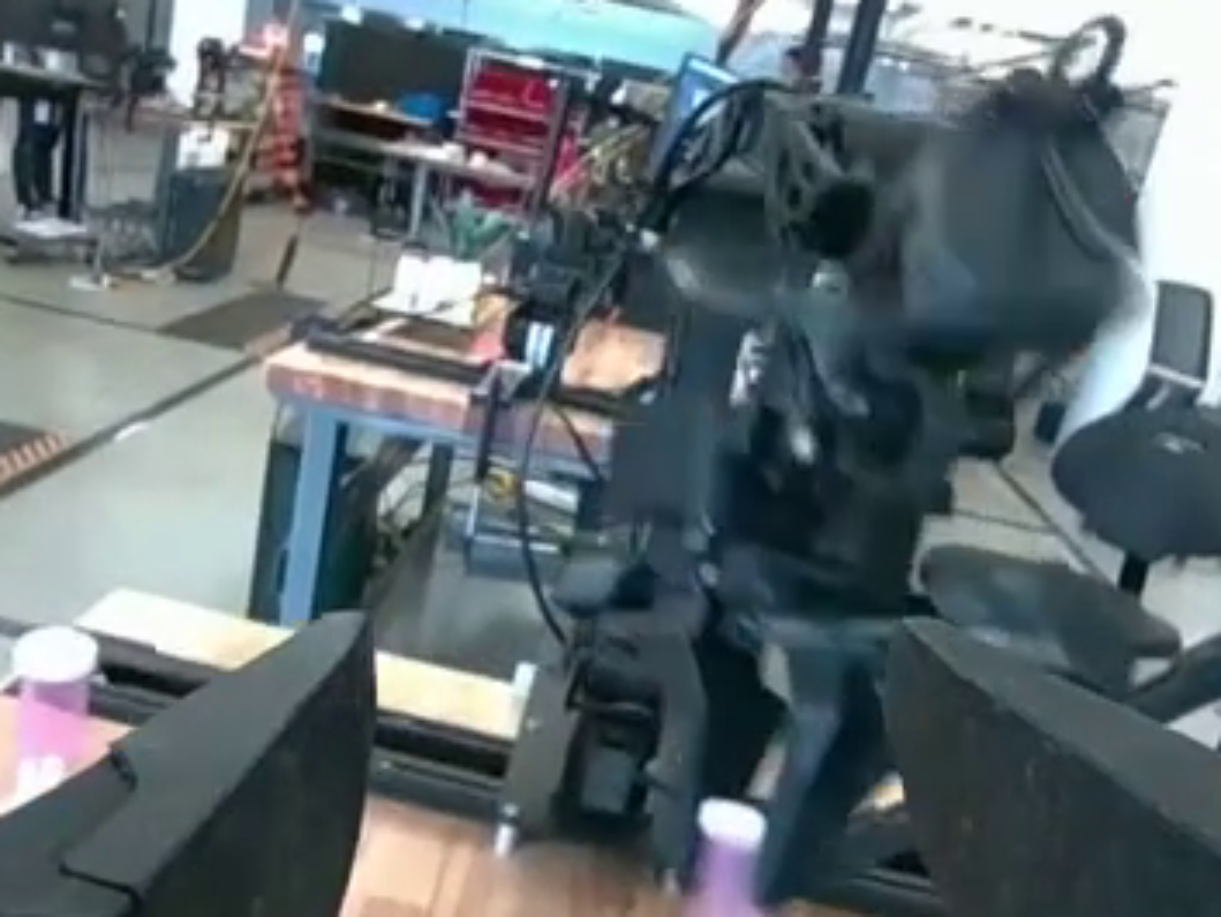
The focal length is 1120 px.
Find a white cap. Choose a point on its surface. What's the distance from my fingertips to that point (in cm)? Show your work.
Where the fingertips would meet: pixel (654, 672), depth ≈ 11.0 cm
White cap: pixel (53, 655), depth ≈ 39.9 cm
Forward = object depth - fingertip depth = 39.9 - 11.0 = 28.9 cm
Right of the fingertips ≈ -18.8 cm
Down from the fingertips ≈ 4.5 cm
Straight-line distance = √(forward² + right² + down²) = √(28.9² + (-18.8)² + 4.5²) = 34.8 cm
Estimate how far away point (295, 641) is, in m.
0.10
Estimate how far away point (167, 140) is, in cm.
530.8
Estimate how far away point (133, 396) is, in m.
4.17
